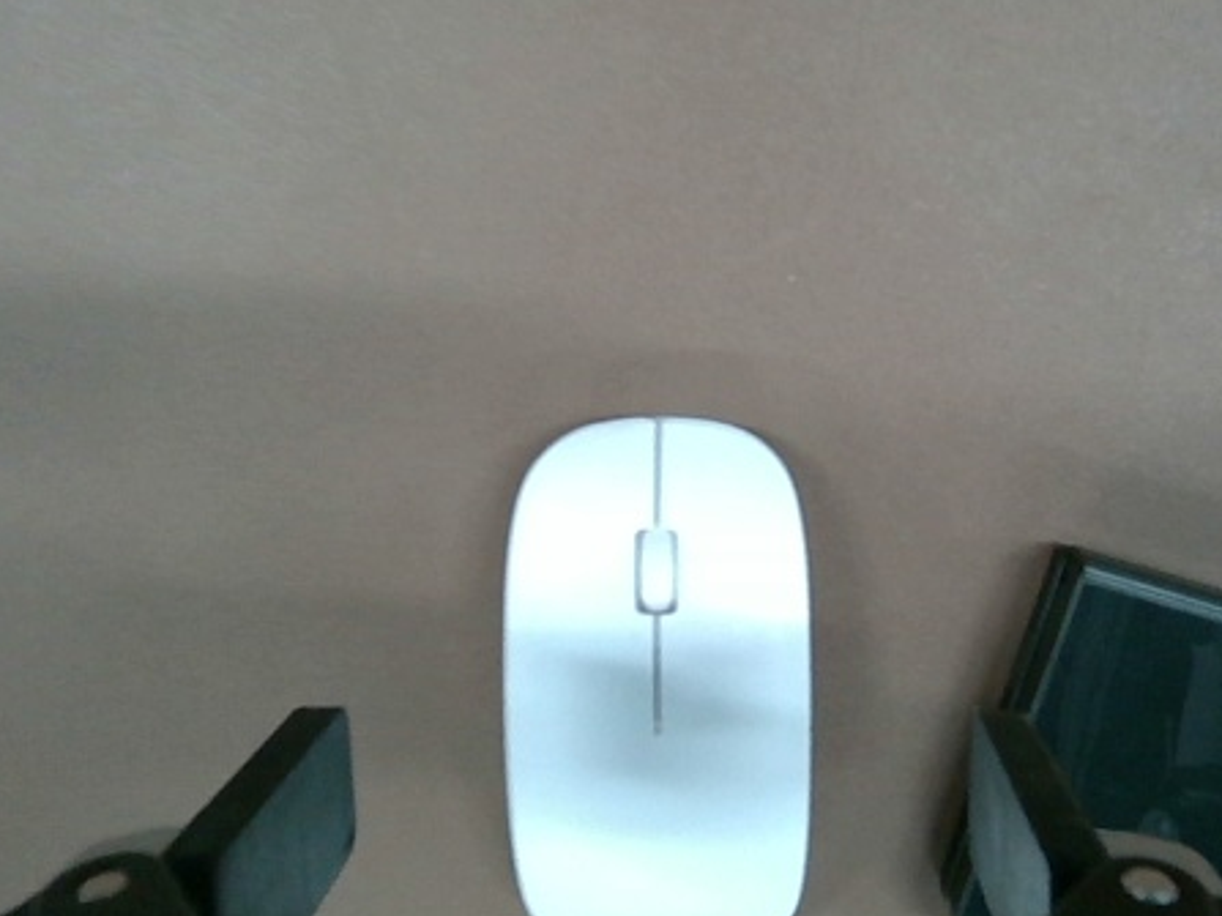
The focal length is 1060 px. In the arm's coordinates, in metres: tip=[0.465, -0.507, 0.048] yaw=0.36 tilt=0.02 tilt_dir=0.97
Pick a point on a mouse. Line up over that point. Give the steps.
Mouse: at (657, 597)
Where the gripper would land: (670, 732)
Gap right in the picture ~ -0.003 m
Gap up in the picture ~ 0.024 m
Picture right, in the arm's axes = (cos(yaw), sin(yaw)) = (cos(0.36), sin(0.36)) = (0.936, 0.352)
Picture up, in the arm's axes = (-sin(yaw), cos(yaw)) = (-0.352, 0.936)
Move = gap right * picture right + gap up * picture up = -0.003 * (0.936, 0.352) + 0.024 * (-0.352, 0.936) = (-0.011, 0.021) m
Goal = tip + move = (0.465, -0.507) + (-0.011, 0.021) = (0.454, -0.486) m
Length of the move = sqrt((-0.011)**2 + 0.021**2) = 0.024 m
Already lined up (within 0.02 m)? 0.024 >= 0.02, so no
